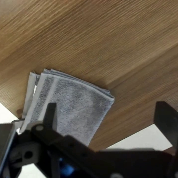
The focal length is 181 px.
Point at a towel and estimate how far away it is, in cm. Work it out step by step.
Pixel: (76, 106)
Edge pixels: (25, 98), (105, 114)
Apparent size = sqrt((105 - 25)**2 + (114 - 98)**2) = 82 px
Real size ~ 17.7 cm
Distance = focal length * real size / apparent size = 181 * 17.7 / 82 = 39.1 cm
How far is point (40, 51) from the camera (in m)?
0.354
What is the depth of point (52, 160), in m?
0.095
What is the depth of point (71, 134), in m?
0.418
